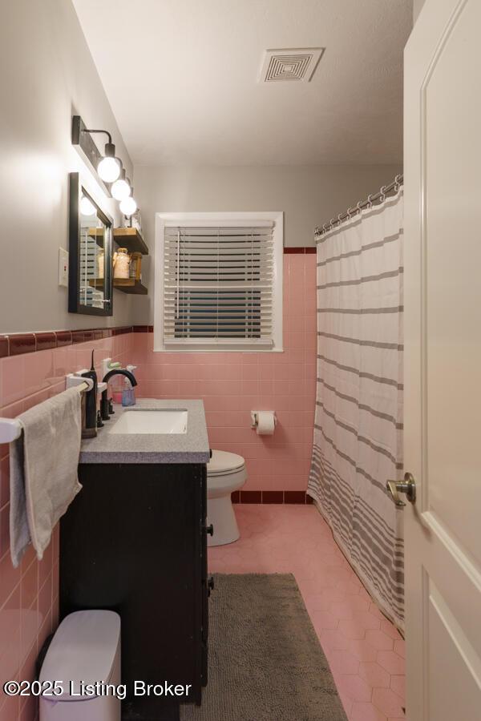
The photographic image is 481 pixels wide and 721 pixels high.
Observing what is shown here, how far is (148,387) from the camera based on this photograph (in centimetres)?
314

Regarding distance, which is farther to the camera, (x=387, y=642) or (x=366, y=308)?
(x=366, y=308)

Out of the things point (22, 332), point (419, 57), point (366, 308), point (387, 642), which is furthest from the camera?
point (366, 308)

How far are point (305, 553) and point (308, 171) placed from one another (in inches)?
100

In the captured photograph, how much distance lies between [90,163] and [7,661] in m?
1.71

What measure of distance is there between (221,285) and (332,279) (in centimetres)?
81

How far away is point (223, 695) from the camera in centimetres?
151

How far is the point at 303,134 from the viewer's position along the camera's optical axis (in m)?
2.68

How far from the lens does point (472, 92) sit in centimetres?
74

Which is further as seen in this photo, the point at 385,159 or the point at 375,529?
the point at 385,159

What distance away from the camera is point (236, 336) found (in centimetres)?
318

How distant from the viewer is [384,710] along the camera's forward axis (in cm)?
146

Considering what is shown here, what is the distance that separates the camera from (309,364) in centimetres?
318

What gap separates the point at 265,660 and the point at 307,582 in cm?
60

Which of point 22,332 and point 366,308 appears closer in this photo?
point 22,332

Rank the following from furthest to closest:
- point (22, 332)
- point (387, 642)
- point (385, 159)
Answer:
point (385, 159) > point (387, 642) > point (22, 332)

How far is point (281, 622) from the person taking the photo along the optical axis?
191 centimetres

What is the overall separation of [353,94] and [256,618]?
2585 millimetres

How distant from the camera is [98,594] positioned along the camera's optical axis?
1.39 meters

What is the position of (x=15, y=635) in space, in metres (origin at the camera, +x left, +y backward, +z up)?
(0.56, -1.09, -0.69)

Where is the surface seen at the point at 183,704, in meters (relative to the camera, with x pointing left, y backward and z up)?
(0.19, -1.47, -1.16)

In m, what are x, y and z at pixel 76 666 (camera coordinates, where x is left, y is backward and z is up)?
(0.43, -1.15, -0.81)

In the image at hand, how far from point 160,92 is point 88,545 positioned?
213 cm
